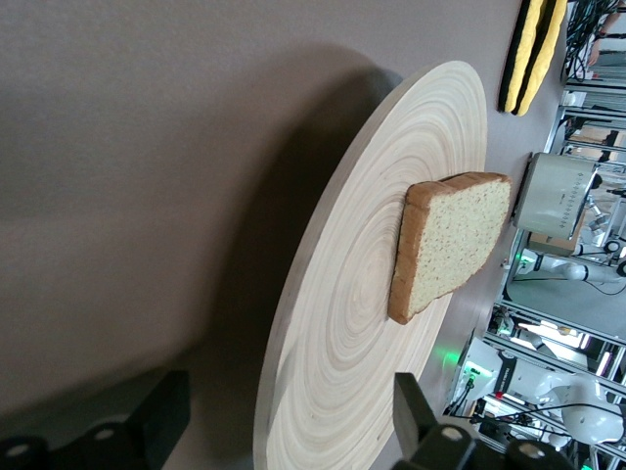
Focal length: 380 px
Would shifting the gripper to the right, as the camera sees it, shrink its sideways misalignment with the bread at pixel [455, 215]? yes
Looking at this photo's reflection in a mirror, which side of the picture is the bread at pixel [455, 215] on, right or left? left
